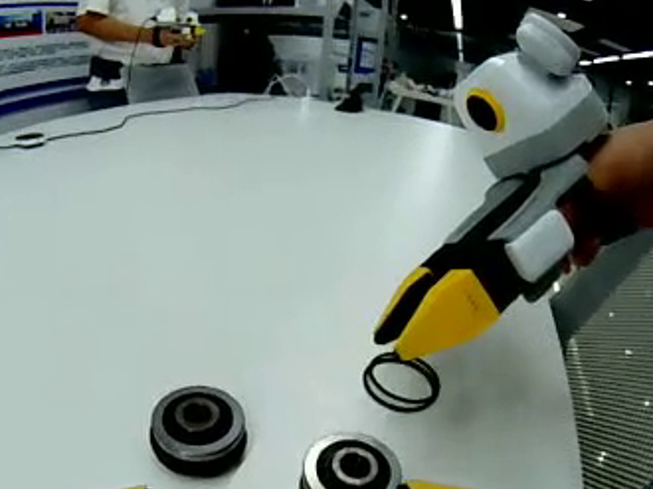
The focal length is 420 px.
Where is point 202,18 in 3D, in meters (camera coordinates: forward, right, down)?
(2.364, -0.742, -1.493)

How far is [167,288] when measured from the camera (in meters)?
0.288

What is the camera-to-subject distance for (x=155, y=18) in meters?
1.338

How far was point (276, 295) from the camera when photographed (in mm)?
297

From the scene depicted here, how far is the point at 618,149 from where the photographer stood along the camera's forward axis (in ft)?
0.607

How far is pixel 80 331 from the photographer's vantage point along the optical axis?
228mm

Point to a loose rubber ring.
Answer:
(398, 406)

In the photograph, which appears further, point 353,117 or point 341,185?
point 353,117

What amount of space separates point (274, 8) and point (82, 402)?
8.040ft

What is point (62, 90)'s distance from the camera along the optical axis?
2.089 m

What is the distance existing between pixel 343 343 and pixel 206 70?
2.620 m

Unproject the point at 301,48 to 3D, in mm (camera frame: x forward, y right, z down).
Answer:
(2917, -146, -1481)

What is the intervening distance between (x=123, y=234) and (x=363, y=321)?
0.768 ft

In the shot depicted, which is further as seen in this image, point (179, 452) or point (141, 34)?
point (141, 34)

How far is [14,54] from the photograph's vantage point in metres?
1.670

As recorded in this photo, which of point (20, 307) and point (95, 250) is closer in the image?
point (20, 307)

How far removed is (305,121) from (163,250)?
2.665 feet

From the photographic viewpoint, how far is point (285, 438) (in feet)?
0.602
